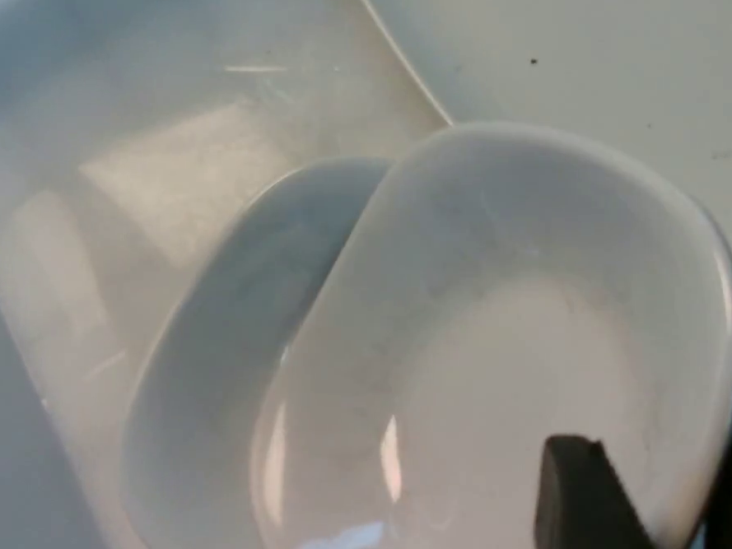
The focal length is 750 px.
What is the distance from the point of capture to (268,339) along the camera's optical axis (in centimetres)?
19.4

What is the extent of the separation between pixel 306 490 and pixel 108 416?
0.313ft

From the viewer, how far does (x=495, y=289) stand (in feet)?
0.51

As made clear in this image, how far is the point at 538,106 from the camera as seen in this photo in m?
0.23

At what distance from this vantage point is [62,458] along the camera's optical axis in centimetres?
23.6

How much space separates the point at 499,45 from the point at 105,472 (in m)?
0.18

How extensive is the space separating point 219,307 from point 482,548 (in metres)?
0.09

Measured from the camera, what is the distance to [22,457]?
0.23 metres

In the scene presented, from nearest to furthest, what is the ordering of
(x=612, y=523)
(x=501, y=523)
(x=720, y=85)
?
1. (x=612, y=523)
2. (x=501, y=523)
3. (x=720, y=85)

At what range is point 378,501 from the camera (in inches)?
6.27

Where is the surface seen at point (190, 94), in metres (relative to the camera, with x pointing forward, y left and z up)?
(0.260, 0.060, 0.062)

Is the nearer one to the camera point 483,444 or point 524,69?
point 483,444

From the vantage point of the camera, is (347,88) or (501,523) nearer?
(501,523)

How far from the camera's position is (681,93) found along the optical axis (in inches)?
8.72

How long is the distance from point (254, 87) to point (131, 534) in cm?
14.8

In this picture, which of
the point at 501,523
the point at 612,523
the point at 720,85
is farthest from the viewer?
the point at 720,85

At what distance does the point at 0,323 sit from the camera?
253 mm

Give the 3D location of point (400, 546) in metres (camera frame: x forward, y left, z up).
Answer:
(0.154, -0.007, -0.057)

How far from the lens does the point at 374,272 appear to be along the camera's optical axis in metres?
0.17

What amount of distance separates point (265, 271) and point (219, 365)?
27 millimetres

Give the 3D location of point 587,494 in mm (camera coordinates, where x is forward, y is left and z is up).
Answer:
(83, -25, -25)

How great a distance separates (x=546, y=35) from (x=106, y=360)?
0.17m

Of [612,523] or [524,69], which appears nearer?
[612,523]
